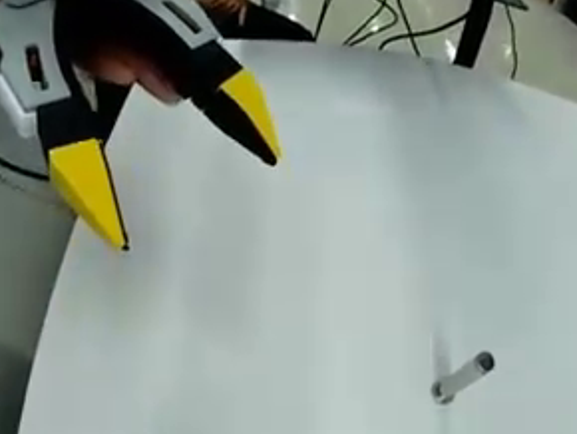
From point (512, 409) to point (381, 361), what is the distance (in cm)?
10.3

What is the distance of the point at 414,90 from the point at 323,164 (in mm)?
183

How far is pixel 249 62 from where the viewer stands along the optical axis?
1.525 feet

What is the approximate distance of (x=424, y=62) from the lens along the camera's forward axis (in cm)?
50.7

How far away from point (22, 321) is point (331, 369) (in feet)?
0.912

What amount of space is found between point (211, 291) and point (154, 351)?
2.19 inches

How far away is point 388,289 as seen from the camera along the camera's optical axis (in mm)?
287

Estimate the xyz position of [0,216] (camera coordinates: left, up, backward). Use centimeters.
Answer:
(24.0, 1.3, -29.9)

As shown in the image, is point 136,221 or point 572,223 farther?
point 572,223

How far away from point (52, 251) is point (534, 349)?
416 mm

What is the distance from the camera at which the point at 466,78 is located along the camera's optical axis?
1.634ft

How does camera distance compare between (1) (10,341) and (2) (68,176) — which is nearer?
(2) (68,176)

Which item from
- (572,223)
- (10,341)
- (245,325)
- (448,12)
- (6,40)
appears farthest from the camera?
(448,12)

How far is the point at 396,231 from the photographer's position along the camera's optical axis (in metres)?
0.320

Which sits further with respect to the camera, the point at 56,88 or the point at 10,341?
the point at 10,341

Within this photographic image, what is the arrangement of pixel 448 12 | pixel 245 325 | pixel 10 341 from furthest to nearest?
pixel 448 12 → pixel 10 341 → pixel 245 325

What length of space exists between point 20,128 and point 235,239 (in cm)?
18.0

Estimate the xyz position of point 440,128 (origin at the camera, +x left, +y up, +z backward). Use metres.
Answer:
(-0.158, 0.097, -0.415)

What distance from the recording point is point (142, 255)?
0.945 ft

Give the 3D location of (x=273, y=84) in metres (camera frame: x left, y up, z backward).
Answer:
(0.012, 0.142, -0.436)

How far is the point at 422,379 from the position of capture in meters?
0.247

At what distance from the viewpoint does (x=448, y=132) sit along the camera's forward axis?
0.413 m

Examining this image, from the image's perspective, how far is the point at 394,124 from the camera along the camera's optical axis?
0.409 metres
